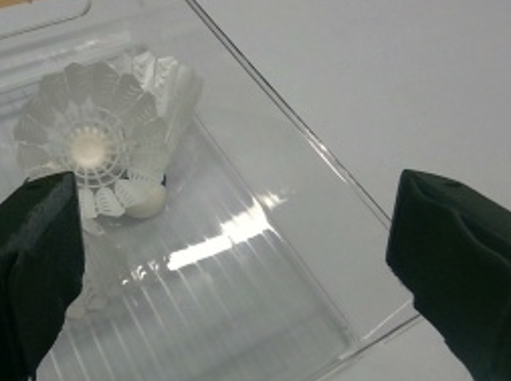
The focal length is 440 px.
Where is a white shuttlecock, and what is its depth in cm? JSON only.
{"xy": [110, 111], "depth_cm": 21.7}
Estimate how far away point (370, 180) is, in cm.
27.3
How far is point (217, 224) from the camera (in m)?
0.25
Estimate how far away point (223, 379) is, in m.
0.20
